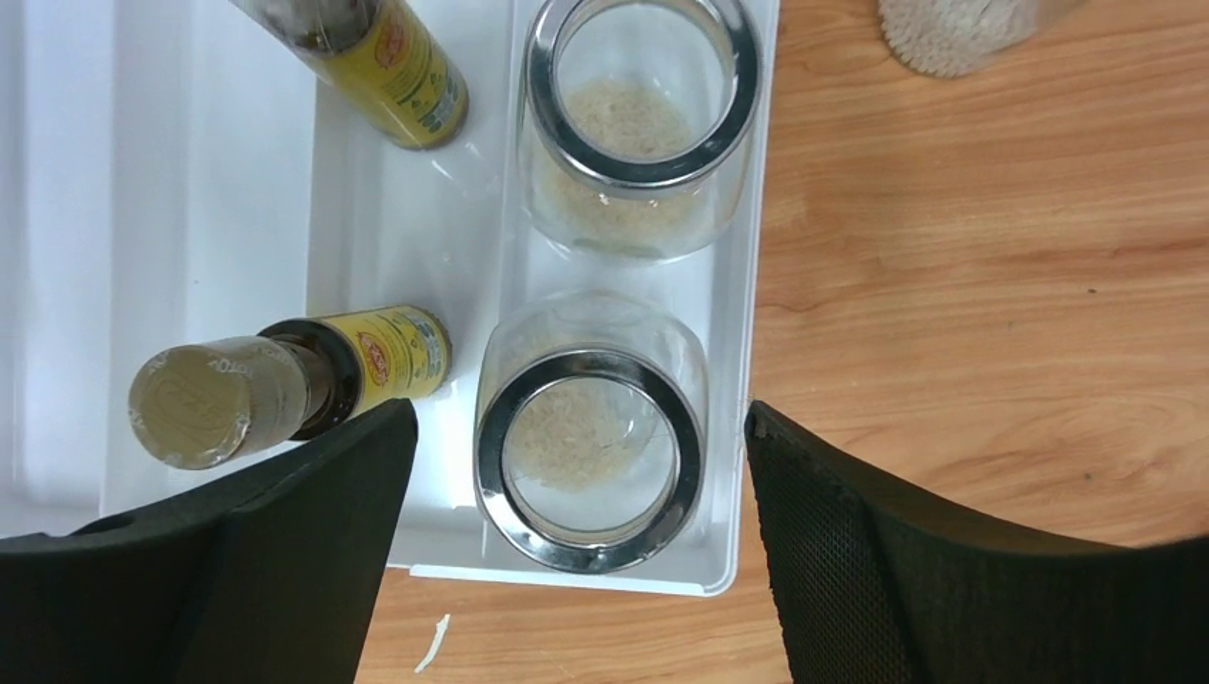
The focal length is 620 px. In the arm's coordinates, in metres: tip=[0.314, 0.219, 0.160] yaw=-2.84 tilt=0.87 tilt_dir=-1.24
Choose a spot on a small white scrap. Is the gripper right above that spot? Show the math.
Small white scrap: at (434, 647)
Where the gripper would land: (597, 380)
Error right in the picture: about -0.079 m
Error up in the picture: about -0.130 m
Picture right, in the arm's axes = (cos(yaw), sin(yaw)) = (cos(-2.84), sin(-2.84)) = (-0.955, -0.297)
Picture up, in the arm's axes = (-sin(yaw), cos(yaw)) = (0.297, -0.955)
Move = error right * picture right + error up * picture up = -0.079 * (-0.955, -0.297) + (-0.130) * (0.297, -0.955) = (0.037, 0.148) m
New position = tip + move = (0.314, 0.219) + (0.037, 0.148) = (0.351, 0.367) m
Length of the move = sqrt(0.037^2 + 0.148^2) = 0.153 m
Lined up (within 0.02 m)? 0.153 >= 0.02, so no
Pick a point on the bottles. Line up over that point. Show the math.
Bottles: at (277, 386)
Where the gripper would land: (597, 380)
Error right in the picture: about -0.070 m
Error up in the picture: about 0.008 m
Picture right, in the arm's axes = (cos(yaw), sin(yaw)) = (cos(-2.84), sin(-2.84)) = (-0.955, -0.297)
Picture up, in the arm's axes = (-sin(yaw), cos(yaw)) = (0.297, -0.955)
Move = error right * picture right + error up * picture up = -0.070 * (-0.955, -0.297) + 0.008 * (0.297, -0.955) = (0.069, 0.013) m
New position = tip + move = (0.314, 0.219) + (0.069, 0.013) = (0.383, 0.232) m
Length of the move = sqrt(0.069^2 + 0.013^2) = 0.070 m
Lined up already (within 0.02 m)? 0.070 >= 0.02, so no
